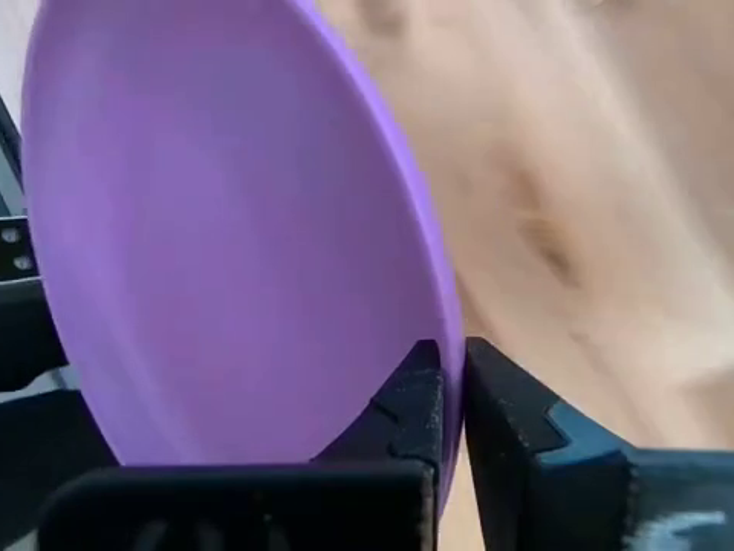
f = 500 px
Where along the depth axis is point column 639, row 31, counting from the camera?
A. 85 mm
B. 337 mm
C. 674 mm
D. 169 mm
D.
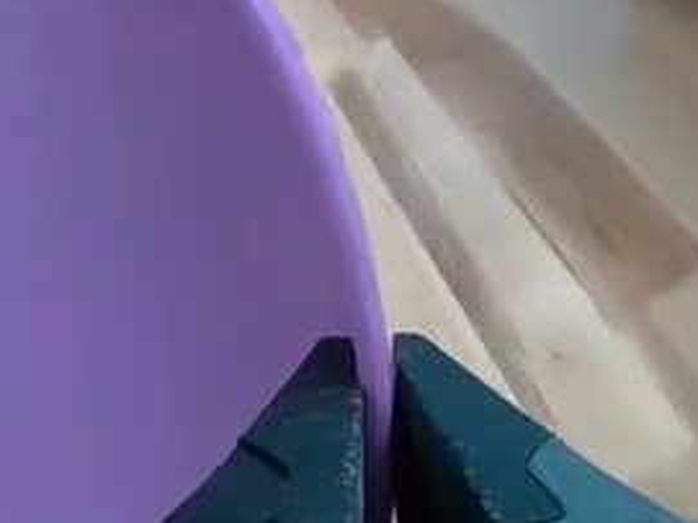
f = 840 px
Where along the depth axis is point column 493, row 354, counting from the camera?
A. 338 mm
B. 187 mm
A.
